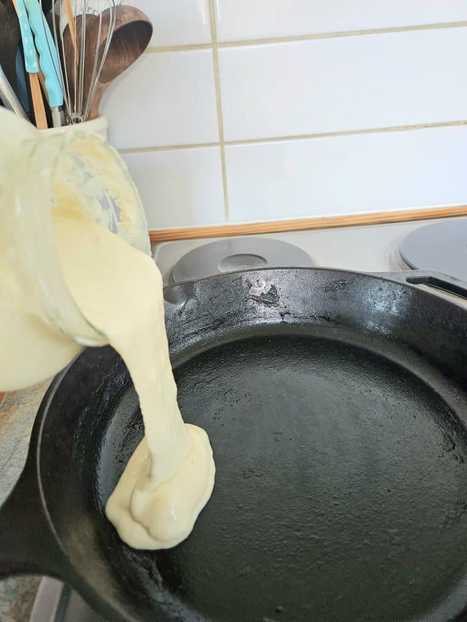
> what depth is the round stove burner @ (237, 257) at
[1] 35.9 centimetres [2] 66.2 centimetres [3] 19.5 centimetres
[2] 66.2 centimetres
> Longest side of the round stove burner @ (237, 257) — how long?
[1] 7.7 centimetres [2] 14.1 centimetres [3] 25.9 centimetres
[2] 14.1 centimetres
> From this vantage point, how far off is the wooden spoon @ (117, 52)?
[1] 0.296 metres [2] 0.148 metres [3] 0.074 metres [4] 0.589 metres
[4] 0.589 metres
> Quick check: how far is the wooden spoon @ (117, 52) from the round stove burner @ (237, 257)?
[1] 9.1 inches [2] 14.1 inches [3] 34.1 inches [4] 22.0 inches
[1] 9.1 inches
